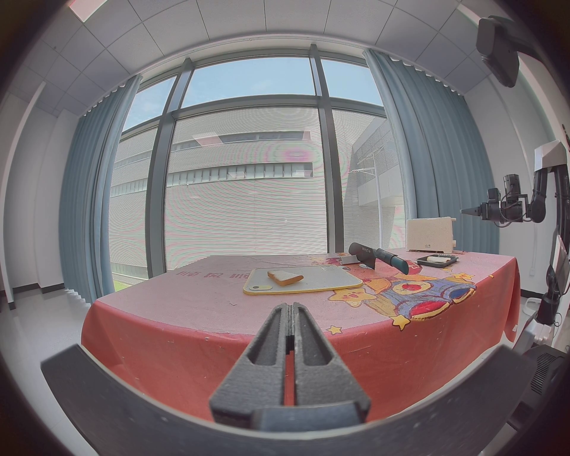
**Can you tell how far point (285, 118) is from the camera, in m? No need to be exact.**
1.13m

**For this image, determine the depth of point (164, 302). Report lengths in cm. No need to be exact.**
22cm

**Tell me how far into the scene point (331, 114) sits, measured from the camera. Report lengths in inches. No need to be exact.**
41in

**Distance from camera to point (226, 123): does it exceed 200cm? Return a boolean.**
False

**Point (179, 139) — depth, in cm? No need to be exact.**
115cm

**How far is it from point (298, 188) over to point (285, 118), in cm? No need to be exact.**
62cm

